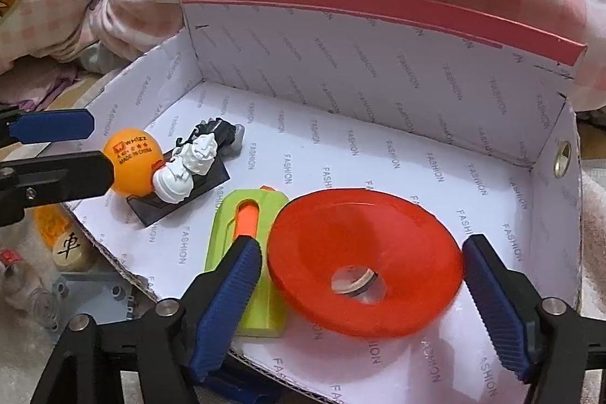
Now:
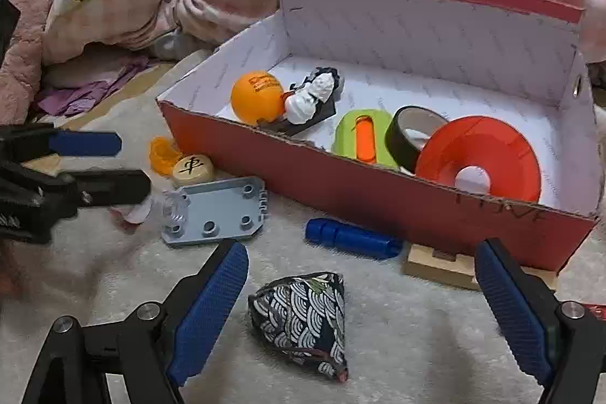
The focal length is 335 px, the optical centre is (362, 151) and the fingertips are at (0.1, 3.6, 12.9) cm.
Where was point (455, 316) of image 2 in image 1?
out of view
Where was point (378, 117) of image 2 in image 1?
[267, 202]
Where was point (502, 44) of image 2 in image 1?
[460, 85]
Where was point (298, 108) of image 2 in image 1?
[166, 188]
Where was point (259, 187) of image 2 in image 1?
[126, 291]
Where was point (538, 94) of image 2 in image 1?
[506, 151]
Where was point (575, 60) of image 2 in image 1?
[563, 114]
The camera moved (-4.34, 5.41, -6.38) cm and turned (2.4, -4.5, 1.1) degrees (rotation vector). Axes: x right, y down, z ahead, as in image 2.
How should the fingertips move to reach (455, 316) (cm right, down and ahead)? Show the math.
Same point in image 1: out of view, so can't triangulate
Estimated depth ≈ 13.5 cm
Right of the camera ≈ 4.2 cm
Down from the camera ≈ 7.5 cm
Offset = (right, down, depth) − fingertips = (4.2, 7.5, 13.5) − (0.1, 3.6, 12.9) = (4.1, 3.9, 0.6) cm
Between the fingers? no
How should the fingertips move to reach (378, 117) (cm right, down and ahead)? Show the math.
Same point in image 1: (267, 202)
Lens distortion: small
With the camera's turn undone = (267, 202) rotated by (-2.4, 4.5, -1.1) degrees = (295, 217)
Parallax in y = 217 − 117 = 100 px
Pixels from centre = 217 − 151 = 66 px
Depth = (focal length × move down − pixels from centre × move ahead) / parallax = (335 × 5.41 − 66 × (-6.38)) / 100 = (1812.35 − (-421.08)) / 100 = 2233.43 / 100 = 22.3 cm
Right of the camera = (x − centre x) × depth / focal length = (378 − 362) × 22.3 / 335 = 1.1 cm
Down from the camera = (y − centre y) × depth / focal length = (117 − 151) × 22.3 / 335 = -2.3 cm
Offset = (right, down, depth) − fingertips = (1.1, -2.3, 22.3) − (0.1, 3.6, 12.9) = (1.0, -5.9, 9.4) cm
Between the fingers? no
